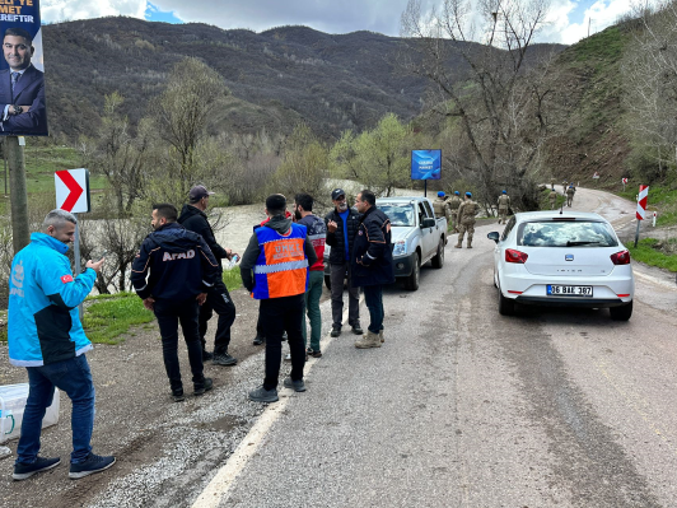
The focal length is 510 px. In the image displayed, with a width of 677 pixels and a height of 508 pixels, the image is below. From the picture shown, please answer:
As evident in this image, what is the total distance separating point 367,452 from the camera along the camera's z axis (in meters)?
3.82

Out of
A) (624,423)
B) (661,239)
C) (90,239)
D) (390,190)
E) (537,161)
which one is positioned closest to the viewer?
(624,423)

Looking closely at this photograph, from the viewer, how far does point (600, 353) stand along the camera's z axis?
624 centimetres

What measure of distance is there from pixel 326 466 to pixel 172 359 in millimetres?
2073

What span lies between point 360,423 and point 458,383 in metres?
1.41

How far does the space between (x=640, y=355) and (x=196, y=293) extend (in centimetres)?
523

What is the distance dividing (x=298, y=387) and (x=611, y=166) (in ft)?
232

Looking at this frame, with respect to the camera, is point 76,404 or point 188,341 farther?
point 188,341

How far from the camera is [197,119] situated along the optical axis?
26052mm

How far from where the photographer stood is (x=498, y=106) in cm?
4101

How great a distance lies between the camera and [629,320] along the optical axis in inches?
310

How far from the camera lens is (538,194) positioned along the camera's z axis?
150 ft

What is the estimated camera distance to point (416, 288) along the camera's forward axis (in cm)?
1051

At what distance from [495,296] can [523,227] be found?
7.53ft

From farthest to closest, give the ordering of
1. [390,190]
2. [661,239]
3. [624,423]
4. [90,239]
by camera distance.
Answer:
[390,190]
[90,239]
[661,239]
[624,423]

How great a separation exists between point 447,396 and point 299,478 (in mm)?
1959

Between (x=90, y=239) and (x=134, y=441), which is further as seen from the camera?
(x=90, y=239)

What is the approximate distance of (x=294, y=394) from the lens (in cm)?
507

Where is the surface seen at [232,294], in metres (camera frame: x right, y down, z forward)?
(-2.29, 0.87, 10.90)

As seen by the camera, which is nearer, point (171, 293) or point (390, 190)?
point (171, 293)

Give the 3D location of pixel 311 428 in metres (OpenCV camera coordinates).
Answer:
(-0.23, 1.45, 4.25)

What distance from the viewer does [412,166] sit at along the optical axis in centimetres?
3656

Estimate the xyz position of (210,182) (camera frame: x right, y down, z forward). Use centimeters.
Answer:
(-664, -371, 2614)
